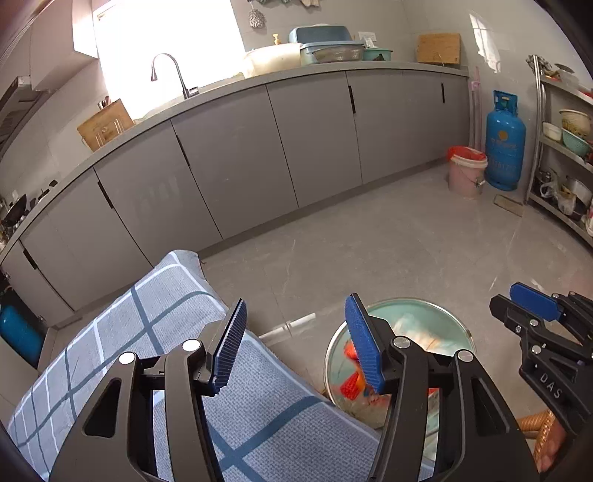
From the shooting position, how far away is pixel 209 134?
83.4cm

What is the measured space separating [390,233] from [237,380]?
0.991m

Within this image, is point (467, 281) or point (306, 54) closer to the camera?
point (467, 281)

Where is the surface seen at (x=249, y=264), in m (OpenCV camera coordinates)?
(-0.212, 0.103, 1.075)

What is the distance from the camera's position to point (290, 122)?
0.924m

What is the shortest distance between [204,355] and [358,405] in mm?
358

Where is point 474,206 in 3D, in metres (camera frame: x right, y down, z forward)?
(1.036, -0.210, 1.002)

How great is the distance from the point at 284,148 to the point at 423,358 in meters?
1.044

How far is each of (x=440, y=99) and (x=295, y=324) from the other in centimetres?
163.4

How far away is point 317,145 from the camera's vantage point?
1.035m

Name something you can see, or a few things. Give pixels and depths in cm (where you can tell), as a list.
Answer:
- red bag (457, 152): 102.4 cm
- blue gas cylinder (505, 145)
- metal shelf (566, 151)
- checked cloth (156, 323): 25.6 cm

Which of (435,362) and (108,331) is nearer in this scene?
(435,362)

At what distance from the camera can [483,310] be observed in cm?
58.9

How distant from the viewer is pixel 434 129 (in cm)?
120.4

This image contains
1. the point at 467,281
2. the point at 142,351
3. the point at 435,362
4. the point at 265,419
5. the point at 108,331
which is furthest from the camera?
the point at 467,281

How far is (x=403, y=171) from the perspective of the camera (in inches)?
51.94

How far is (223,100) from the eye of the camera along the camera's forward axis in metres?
0.773

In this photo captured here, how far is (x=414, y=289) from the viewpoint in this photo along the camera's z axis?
0.761 meters
